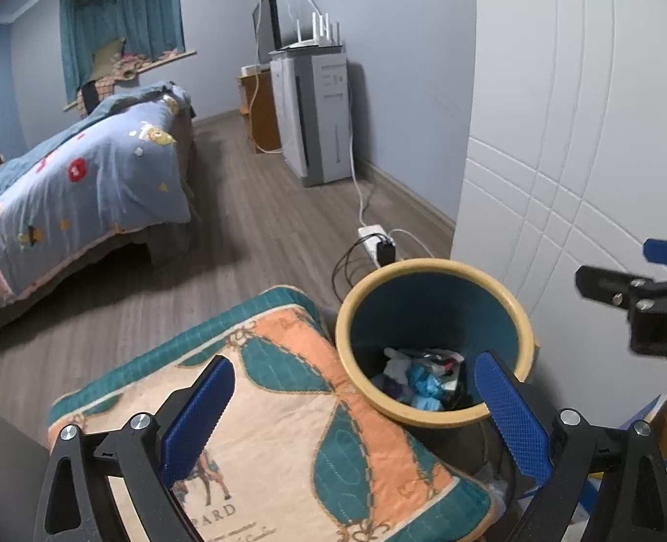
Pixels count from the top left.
Work out how far the point at (x=579, y=190) is from the camera's viewpoint. (Unit: centimetres) Round it. 30
Work out how far the point at (x=126, y=165) is from the camera's viewpoint. (Unit: centimetres) Round it. 69
Work out how far the point at (x=227, y=351) is from the camera's viewpoint. (Unit: centimetres) Round it. 39
